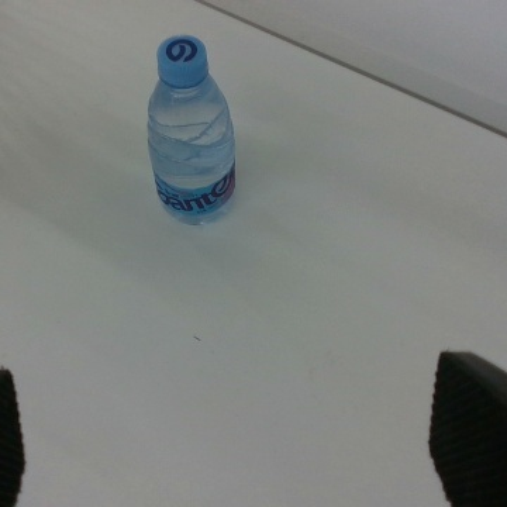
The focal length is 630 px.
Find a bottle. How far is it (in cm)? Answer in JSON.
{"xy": [189, 127], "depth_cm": 44.4}
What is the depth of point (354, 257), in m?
0.509
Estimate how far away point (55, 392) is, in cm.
46.0
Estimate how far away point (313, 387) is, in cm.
45.8
